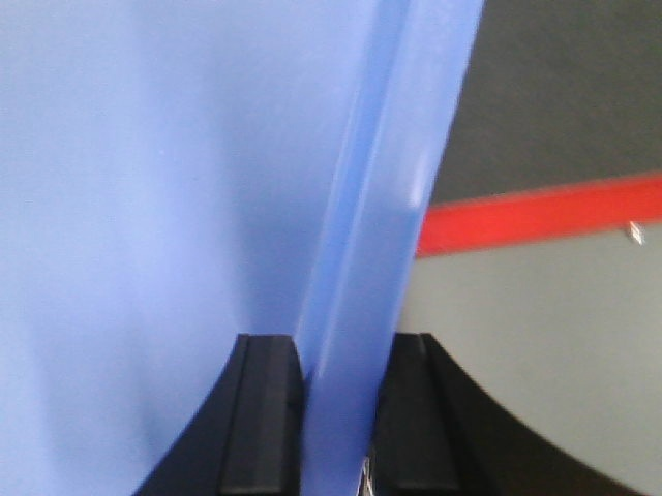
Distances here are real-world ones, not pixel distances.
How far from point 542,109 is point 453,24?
0.253 meters

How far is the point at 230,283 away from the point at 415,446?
0.099 metres

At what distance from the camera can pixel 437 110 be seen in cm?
10.7

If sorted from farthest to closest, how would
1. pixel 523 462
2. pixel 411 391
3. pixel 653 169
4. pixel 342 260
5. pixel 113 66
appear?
pixel 653 169, pixel 113 66, pixel 342 260, pixel 411 391, pixel 523 462

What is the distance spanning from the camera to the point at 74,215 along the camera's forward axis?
0.161 metres

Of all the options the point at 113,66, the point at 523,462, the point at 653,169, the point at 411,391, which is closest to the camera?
the point at 523,462

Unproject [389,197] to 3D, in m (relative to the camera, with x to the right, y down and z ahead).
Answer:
(0.013, -0.007, 0.109)

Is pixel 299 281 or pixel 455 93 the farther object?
pixel 299 281

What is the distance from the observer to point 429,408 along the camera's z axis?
8.5cm

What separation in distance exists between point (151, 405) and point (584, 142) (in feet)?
0.972

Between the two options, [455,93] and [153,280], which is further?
[153,280]

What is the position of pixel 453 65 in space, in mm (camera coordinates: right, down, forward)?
(26, -35, 108)

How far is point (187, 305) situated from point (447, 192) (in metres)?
0.210

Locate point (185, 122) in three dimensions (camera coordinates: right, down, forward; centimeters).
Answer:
(-4.5, -3.4, 15.9)

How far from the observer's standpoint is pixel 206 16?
0.162 m

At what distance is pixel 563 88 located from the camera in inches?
13.31

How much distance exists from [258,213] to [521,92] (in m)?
0.246

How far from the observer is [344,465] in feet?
0.321

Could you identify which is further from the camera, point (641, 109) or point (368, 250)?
point (641, 109)

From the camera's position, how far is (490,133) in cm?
33.5

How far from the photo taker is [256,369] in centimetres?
9.6

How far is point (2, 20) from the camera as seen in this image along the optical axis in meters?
0.156

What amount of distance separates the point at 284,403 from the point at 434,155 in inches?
2.28
